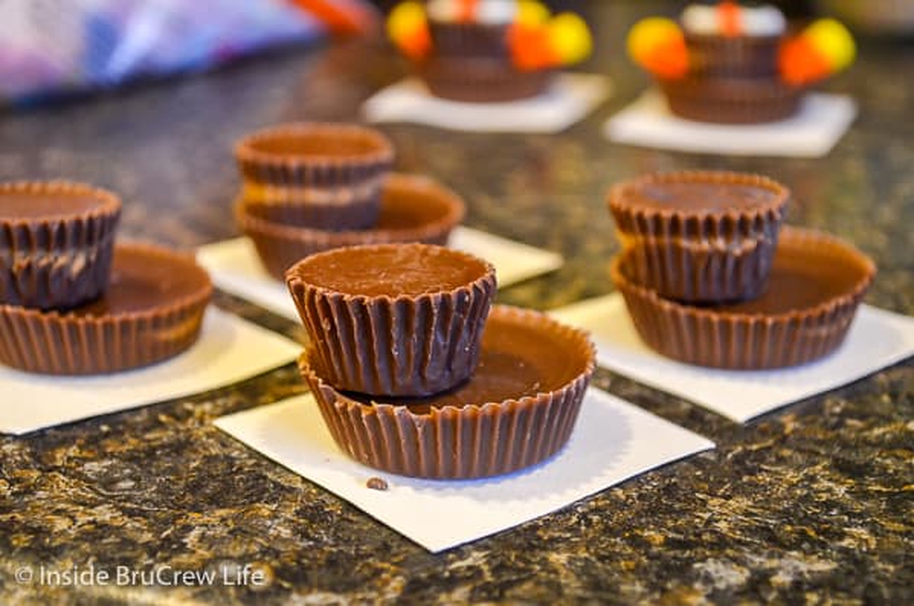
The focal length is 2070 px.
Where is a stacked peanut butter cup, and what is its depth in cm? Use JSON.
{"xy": [434, 362], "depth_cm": 32.3}
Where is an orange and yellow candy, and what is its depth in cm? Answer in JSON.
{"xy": [817, 52], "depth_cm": 53.8}
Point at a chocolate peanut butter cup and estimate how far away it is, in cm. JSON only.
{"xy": [473, 409], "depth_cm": 31.7}
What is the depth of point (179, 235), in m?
0.455
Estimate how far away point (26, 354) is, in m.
0.362
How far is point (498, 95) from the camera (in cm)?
57.2
